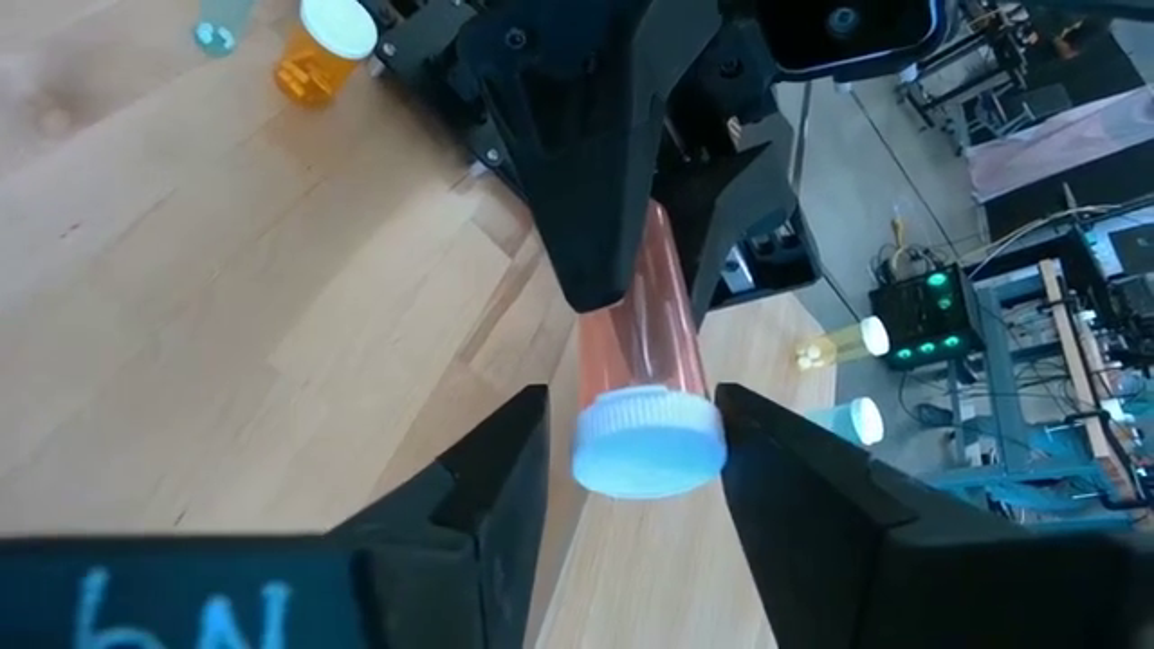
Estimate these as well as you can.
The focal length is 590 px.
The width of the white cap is 26 millimetres.
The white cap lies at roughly 99 millimetres from the camera.
